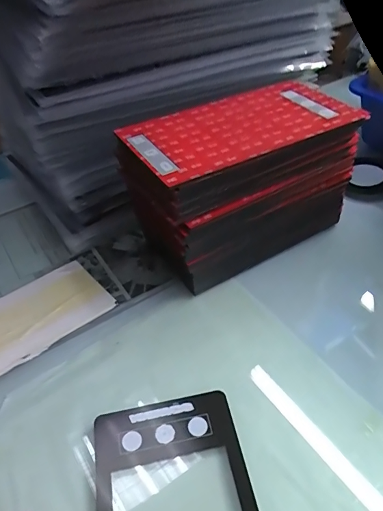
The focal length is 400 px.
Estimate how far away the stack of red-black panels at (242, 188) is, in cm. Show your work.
Edge pixels: (129, 194), (369, 115)
Physical span ~ 24.9 cm
Span in the image = sqrt((369 - 129)**2 + (194 - 115)**2) = 253 px
Depth = focal length * physical span / span in the image = 400 * 24.9 / 253 = 39.4 cm
